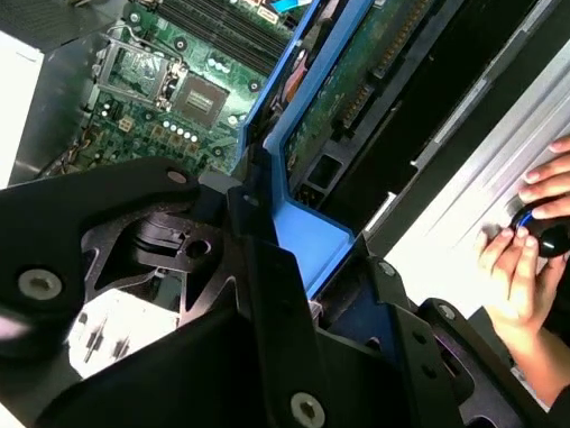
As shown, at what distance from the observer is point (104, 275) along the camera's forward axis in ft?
0.317

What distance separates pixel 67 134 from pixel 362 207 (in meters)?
0.360

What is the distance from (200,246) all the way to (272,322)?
4.0 cm

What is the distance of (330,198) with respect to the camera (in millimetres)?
137

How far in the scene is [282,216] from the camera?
0.129m

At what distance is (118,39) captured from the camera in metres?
0.370

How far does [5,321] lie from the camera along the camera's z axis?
0.197 feet

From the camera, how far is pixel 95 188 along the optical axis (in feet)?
0.296

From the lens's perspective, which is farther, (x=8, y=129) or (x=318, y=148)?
(x=8, y=129)

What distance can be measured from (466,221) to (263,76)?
0.940 feet

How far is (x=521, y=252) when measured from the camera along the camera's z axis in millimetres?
482

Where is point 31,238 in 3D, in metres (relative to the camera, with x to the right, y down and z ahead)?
(-0.042, 0.004, 0.071)

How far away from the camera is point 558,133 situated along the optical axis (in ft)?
1.538

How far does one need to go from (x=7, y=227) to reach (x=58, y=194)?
14 mm

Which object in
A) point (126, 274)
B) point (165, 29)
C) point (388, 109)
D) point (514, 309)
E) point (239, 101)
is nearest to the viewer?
point (126, 274)

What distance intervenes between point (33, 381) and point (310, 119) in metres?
0.110

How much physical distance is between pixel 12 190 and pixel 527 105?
1.598 feet

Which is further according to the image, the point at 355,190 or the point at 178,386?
the point at 355,190

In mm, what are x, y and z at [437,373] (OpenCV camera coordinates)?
(30, 32, 88)

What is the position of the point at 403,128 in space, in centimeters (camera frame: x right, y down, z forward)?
(3.3, -2.4, 12.5)

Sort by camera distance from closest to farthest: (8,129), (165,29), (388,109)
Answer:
(388,109), (8,129), (165,29)

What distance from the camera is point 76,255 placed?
0.073m
